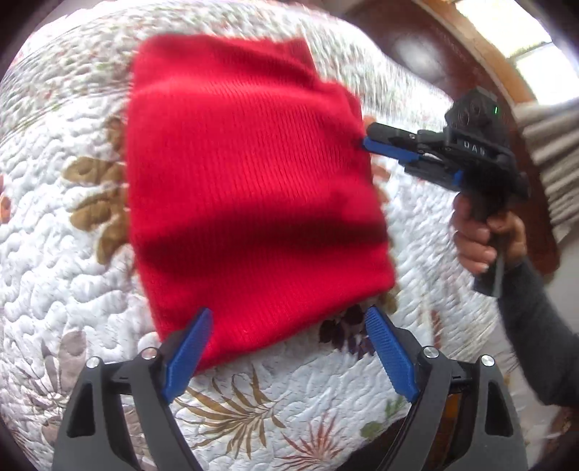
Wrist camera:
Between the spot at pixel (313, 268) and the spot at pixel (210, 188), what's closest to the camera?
Between the spot at pixel (313, 268) and the spot at pixel (210, 188), the one closer to the camera is the spot at pixel (210, 188).

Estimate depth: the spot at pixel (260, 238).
The distance from the camera to the spot at pixel (260, 238) is 0.127 m.

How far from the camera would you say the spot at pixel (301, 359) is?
From the look of it, the spot at pixel (301, 359) is 0.157 m from the camera.

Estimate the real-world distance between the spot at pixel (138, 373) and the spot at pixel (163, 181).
Measured in 3D, the distance from the spot at pixel (138, 373) to the spot at pixel (163, 181) is 0.091 m.

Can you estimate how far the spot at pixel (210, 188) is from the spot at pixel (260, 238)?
The estimated distance from the spot at pixel (210, 188) to the spot at pixel (260, 238) is 0.040 m.

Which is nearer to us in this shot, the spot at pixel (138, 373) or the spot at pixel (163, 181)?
Between the spot at pixel (138, 373) and the spot at pixel (163, 181), the one more in the foreground is the spot at pixel (138, 373).

